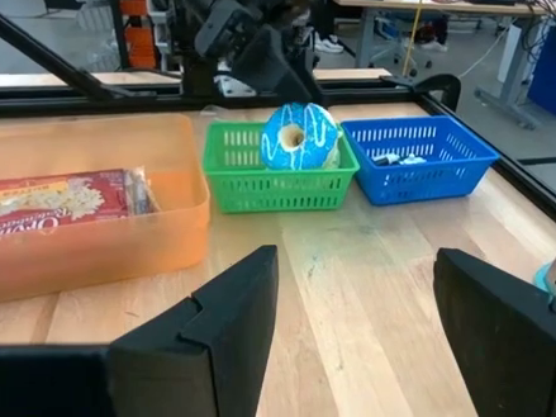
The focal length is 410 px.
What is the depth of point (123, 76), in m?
0.71
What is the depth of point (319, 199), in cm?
42.6
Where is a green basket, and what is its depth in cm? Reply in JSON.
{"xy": [252, 189], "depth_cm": 40.8}
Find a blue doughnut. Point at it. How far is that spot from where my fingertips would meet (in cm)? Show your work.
Where the fingertips would meet: at (354, 259), depth ≈ 10.9 cm
Blue doughnut: at (300, 132), depth ≈ 42.3 cm
Ahead = object depth − fingertip depth = 42.3 − 10.9 = 31.4 cm
Right of the fingertips ≈ -2.5 cm
Down from the fingertips ≈ -7.8 cm
Straight-line distance = √(ahead² + right² + down²) = √(31.4² + (-2.5)² + (-7.8)²) = 32.5 cm
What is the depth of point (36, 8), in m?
3.66
